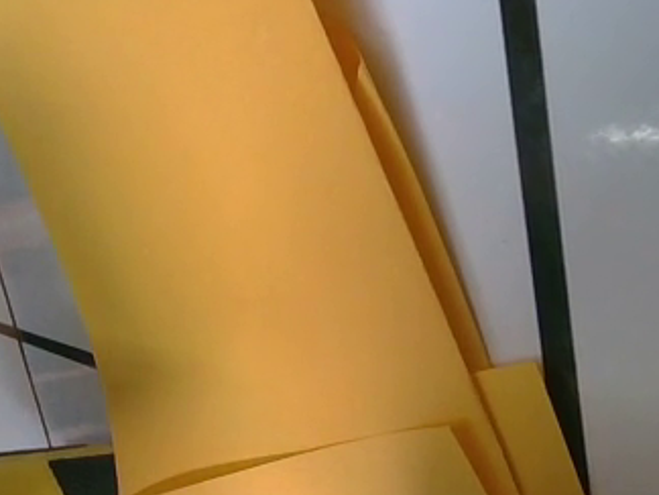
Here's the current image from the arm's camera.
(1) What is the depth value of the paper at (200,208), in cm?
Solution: 11.3 centimetres.
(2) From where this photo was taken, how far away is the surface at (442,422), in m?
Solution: 0.085 metres.
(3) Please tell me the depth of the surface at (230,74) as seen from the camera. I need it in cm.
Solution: 10.0 centimetres.
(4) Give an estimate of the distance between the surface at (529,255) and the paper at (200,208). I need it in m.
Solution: 0.054 metres.
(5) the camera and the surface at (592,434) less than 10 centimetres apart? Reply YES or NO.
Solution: YES.
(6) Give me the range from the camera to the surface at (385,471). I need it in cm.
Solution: 9.3 centimetres.
